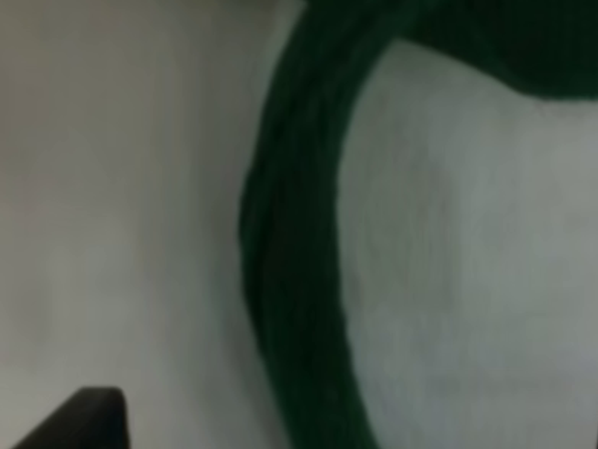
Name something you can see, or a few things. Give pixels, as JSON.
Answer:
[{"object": "green strap", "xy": [302, 283]}]

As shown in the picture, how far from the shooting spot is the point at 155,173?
186 mm

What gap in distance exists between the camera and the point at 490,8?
0.17 m

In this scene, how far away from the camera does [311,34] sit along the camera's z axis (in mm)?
171

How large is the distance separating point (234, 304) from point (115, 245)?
0.088ft

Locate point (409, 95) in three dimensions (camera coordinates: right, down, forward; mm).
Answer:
(21, -25, 179)

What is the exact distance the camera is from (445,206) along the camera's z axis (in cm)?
18.4

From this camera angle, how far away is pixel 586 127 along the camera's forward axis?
18.1 cm

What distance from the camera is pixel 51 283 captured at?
0.19 m

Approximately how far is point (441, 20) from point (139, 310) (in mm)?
83

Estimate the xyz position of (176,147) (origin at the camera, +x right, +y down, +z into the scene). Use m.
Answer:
(-0.024, -0.015, 0.185)

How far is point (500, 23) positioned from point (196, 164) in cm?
6.4

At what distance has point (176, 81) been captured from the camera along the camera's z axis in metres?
0.18

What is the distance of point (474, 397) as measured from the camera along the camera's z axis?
195 mm

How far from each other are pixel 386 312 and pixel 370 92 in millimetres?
45
